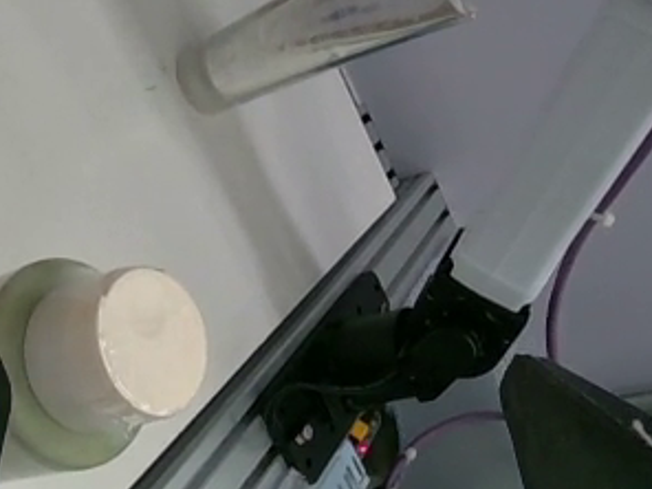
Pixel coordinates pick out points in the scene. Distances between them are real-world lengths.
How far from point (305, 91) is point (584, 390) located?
607mm

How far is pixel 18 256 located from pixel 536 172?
27.7 cm

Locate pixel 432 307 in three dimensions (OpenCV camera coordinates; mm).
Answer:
(65, 39, 536)

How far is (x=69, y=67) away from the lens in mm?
480

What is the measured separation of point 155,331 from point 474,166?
657mm

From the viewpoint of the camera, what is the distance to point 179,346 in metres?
0.262

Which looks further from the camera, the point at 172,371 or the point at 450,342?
the point at 450,342

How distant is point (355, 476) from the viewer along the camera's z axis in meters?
0.618

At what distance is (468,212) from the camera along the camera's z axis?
0.898 m

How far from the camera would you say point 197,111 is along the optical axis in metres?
0.573

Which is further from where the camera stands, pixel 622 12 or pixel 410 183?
pixel 410 183

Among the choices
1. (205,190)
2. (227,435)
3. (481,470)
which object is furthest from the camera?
(481,470)

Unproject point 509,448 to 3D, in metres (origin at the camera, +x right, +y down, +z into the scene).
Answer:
(0.185, 0.207, 0.877)

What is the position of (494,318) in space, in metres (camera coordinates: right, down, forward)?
(0.100, 0.045, 0.522)

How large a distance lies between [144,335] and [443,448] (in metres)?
0.545

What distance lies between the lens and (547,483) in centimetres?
13.0

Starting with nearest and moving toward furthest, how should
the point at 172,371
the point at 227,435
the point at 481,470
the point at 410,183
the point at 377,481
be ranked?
the point at 172,371 → the point at 227,435 → the point at 377,481 → the point at 481,470 → the point at 410,183

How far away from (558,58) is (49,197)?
0.525 meters

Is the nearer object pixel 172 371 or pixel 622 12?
pixel 172 371

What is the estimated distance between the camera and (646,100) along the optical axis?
17.33 inches

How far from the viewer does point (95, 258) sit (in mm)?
458

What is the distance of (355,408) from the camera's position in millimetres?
607

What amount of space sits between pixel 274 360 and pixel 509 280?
0.164 metres
